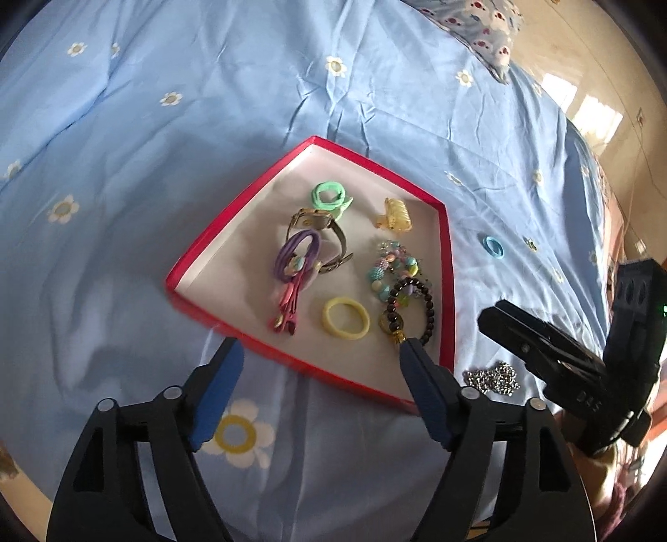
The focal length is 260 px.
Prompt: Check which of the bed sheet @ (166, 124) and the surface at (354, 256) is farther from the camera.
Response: the bed sheet @ (166, 124)

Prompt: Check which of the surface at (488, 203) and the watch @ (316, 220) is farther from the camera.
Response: the surface at (488, 203)

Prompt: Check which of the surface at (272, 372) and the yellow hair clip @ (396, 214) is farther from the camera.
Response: the yellow hair clip @ (396, 214)

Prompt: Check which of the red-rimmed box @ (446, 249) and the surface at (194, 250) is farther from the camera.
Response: the red-rimmed box @ (446, 249)

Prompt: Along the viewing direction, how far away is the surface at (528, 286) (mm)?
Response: 319 mm

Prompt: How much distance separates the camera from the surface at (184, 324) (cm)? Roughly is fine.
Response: 16 cm

